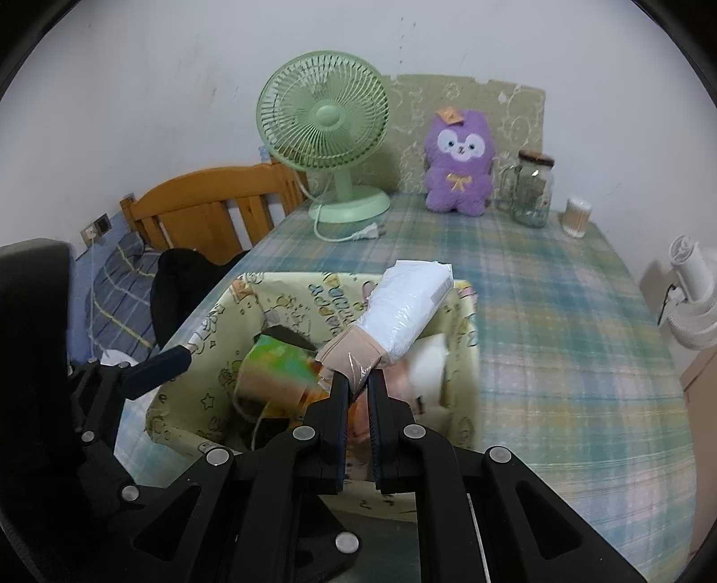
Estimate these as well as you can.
If the robot picked up the pale yellow cartoon-print fabric box at pixel (190,414), would it need to carry it left or right to reach the white plastic-wrapped soft pack? right
Pretend the robot grabs the green desk fan and brings it to the purple plush toy. Does the gripper carry it left or right in the frame? right
In the displayed image, does the white plastic-wrapped soft pack lie down or up relative to the pale yellow cartoon-print fabric box at pixel (190,414)? up
Does moving the purple plush toy to where the white plastic-wrapped soft pack is mean moving it farther from the camera or closer to the camera? closer
Which way does the green desk fan need to move relative to the camera to reach the pale yellow cartoon-print fabric box at pixel (190,414), farther or closer? closer
Hey, in this wrist-cam shot, is the pale yellow cartoon-print fabric box at pixel (190,414) down or up from the purple plush toy? down
If someone slid the pale yellow cartoon-print fabric box at pixel (190,414) over to the green desk fan, would it travel up or down in the frame? up
